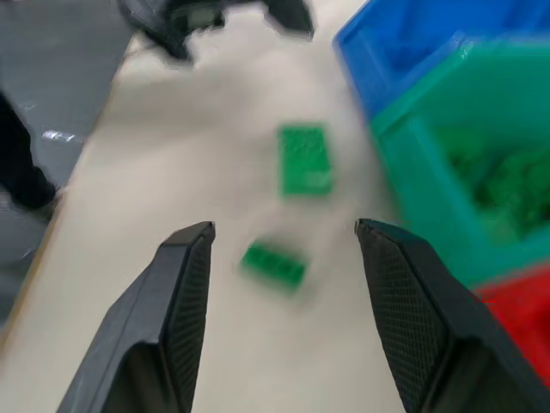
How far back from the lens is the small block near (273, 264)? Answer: 0.176 meters.
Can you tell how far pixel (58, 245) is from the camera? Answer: 0.190 meters.
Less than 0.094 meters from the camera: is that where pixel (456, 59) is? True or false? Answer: False.
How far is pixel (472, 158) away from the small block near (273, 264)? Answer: 0.136 meters.
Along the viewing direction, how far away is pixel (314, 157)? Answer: 0.217 meters.
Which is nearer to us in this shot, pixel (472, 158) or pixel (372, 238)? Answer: Pixel (372, 238).
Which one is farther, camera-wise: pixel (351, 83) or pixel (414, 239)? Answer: Pixel (351, 83).
